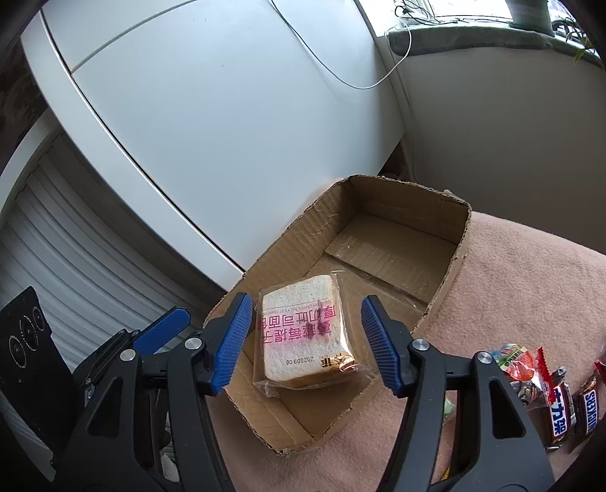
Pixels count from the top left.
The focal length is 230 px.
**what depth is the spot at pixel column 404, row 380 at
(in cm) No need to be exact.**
6 cm

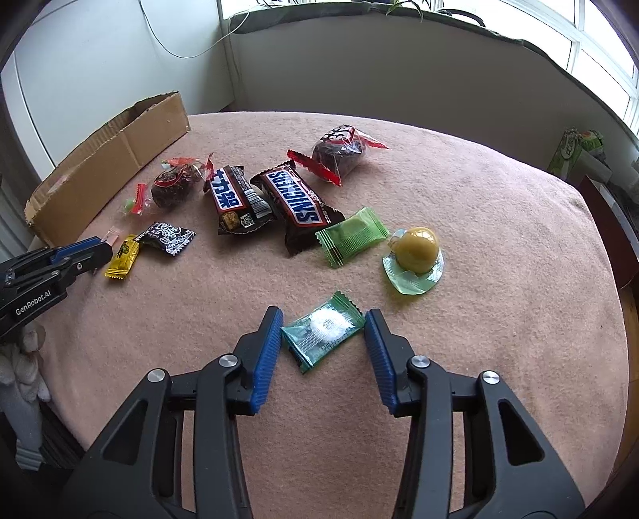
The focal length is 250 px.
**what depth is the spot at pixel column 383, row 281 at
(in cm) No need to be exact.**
14 cm

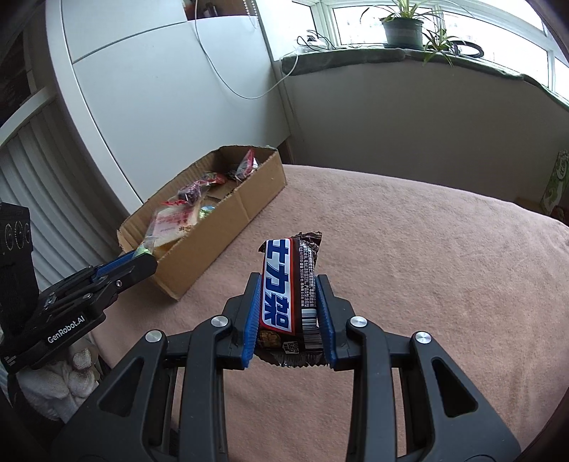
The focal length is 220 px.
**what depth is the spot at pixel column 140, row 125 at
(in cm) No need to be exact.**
35 cm

